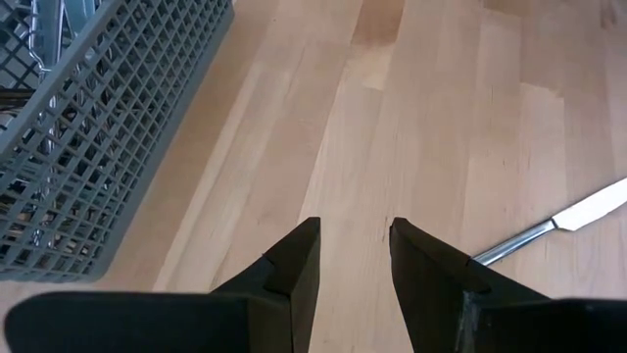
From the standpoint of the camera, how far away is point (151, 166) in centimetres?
27.3

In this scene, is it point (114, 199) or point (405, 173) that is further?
point (405, 173)

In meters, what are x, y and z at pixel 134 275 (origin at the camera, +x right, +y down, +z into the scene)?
(-0.144, 0.075, 0.249)

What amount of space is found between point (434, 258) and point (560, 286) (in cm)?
26.8

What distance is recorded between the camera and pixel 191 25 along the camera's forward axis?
0.27 meters

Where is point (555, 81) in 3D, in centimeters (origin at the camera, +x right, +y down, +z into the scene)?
(26.2, -10.7, 34.3)

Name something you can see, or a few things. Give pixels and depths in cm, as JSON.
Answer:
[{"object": "basket", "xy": [88, 147], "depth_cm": 20.4}]

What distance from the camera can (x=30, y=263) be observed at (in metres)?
0.18

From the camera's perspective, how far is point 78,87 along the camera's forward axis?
179 mm

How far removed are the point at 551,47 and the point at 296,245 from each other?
427mm

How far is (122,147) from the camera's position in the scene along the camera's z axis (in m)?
0.23

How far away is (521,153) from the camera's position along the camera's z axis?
0.31 metres

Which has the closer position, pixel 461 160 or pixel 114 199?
pixel 114 199

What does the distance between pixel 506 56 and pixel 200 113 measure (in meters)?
0.34

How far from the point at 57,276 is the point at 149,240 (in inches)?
2.53

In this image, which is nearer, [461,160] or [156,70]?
[156,70]

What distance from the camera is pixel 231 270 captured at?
254 mm

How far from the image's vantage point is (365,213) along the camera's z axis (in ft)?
0.91
